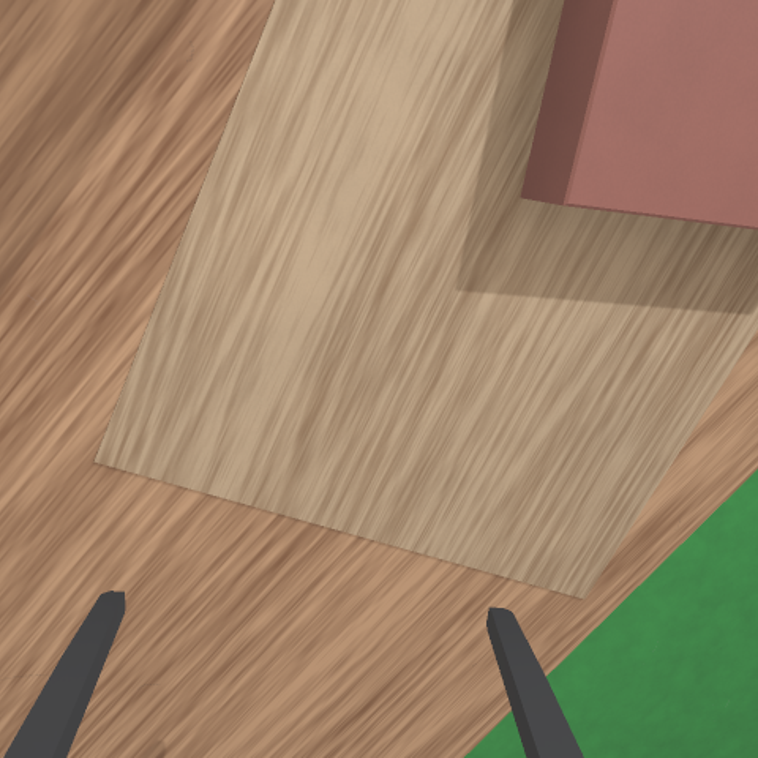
- What up/down adjustment of the end effector, in its own frame, centers it on the spot at [646, 65]? Report lengths in cm. Positive means down.
= -10.9
- Relative to my gripper, is the spot at [646, 65] on the left or the right?
= right
- After a 14 cm push forward along its pointing axis, is the end effector still shy of the spot at [646, 65]? True or false?
= False.
